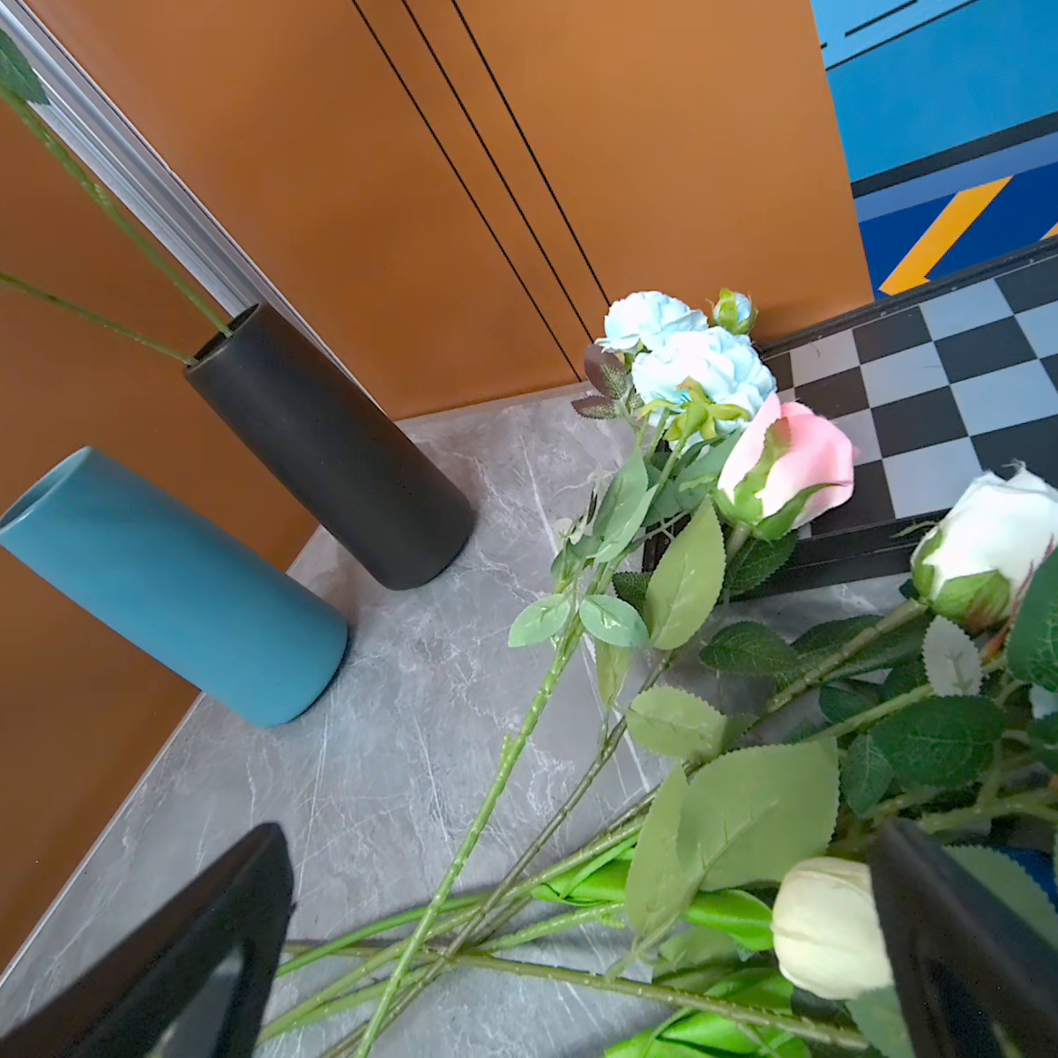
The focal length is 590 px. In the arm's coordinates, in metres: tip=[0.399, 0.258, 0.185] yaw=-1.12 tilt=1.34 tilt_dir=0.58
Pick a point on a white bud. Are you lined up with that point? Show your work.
White bud: pixel (827, 924)
Where the gripper would land if it went straight down: (814, 1026)
Error right in the picture: about 0.015 m
Error up in the picture: about 0.016 m
Picture right, in the arm's axes = (cos(yaw), sin(yaw)) = (cos(-1.12), sin(-1.12)) = (0.436, -0.900)
Picture up, in the arm's axes = (-sin(yaw), cos(yaw)) = (0.900, 0.436)
Move = error right * picture right + error up * picture up = 0.015 * (0.436, -0.900) + 0.016 * (0.900, 0.436) = (0.021, -0.007) m
Goal = tip + move = (0.399, 0.258) + (0.021, -0.007) = (0.420, 0.251) m
Length of the move = sqrt(0.021^2 + (-0.007)^2) = 0.022 m
Lined up (within 0.02 m)? 0.022 >= 0.02, so no
